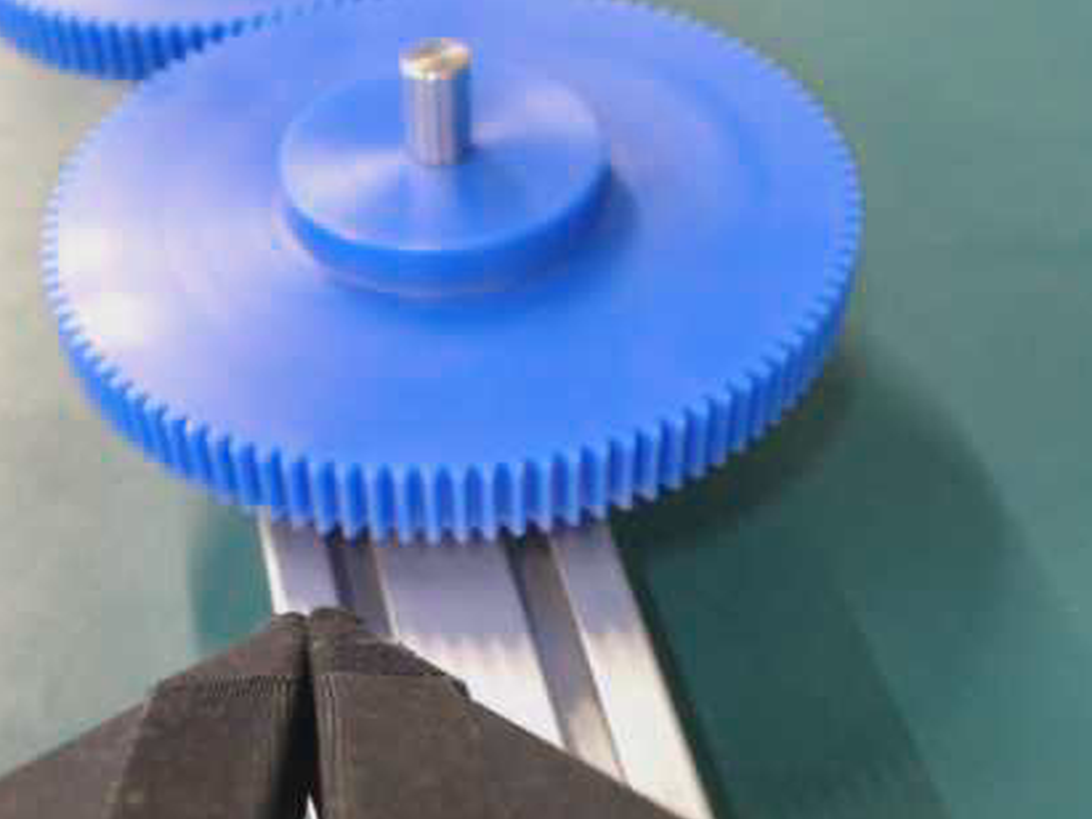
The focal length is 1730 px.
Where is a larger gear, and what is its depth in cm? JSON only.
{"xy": [375, 344], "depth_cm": 29.8}
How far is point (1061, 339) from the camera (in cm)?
35.7
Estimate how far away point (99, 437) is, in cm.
36.6
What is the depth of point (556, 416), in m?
0.28
